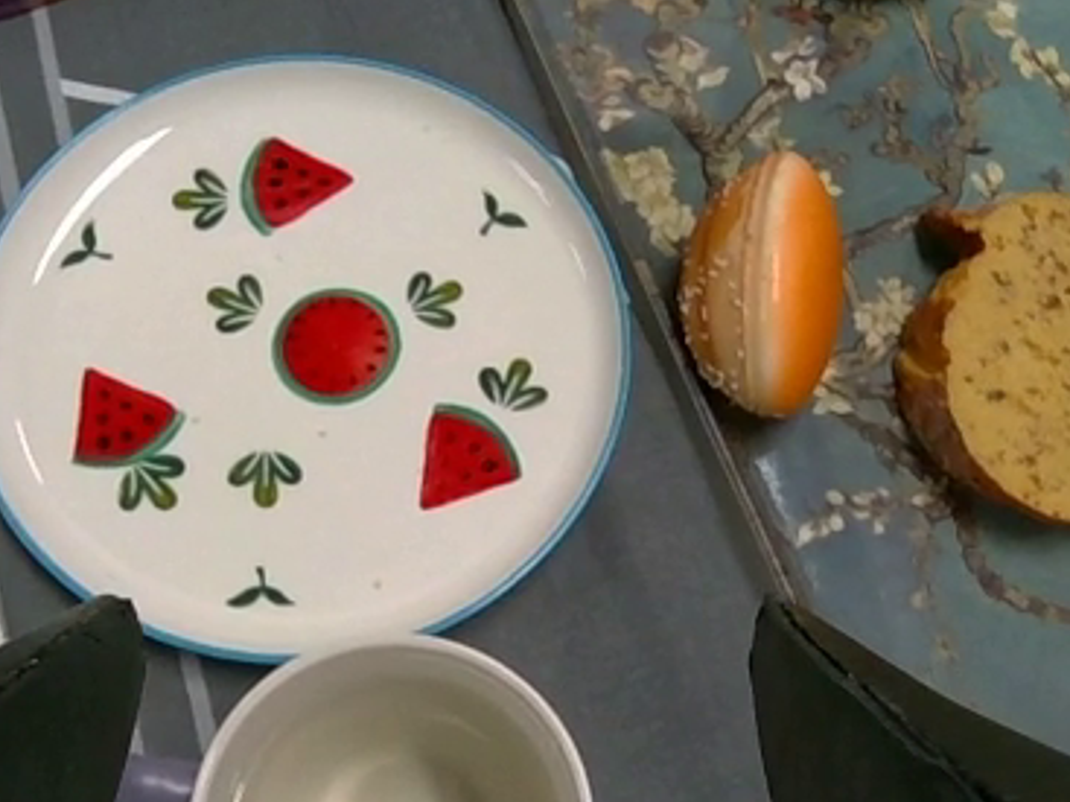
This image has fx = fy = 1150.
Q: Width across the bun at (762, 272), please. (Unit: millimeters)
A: around 48 mm
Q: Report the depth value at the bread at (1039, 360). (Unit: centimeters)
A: around 35.8 cm
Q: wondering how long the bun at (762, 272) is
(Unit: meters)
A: around 0.077 m
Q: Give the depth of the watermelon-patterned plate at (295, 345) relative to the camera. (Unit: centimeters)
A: around 36.7 cm
